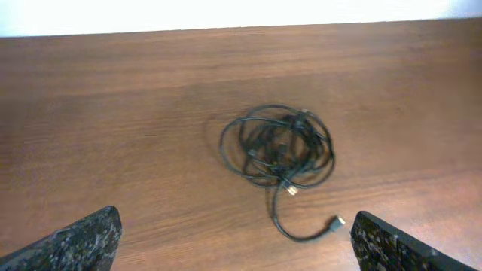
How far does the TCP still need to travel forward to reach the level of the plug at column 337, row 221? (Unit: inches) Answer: 9.0 inches
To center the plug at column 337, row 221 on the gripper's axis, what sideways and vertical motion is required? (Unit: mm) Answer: 157 millimetres to the right; 230 millimetres down
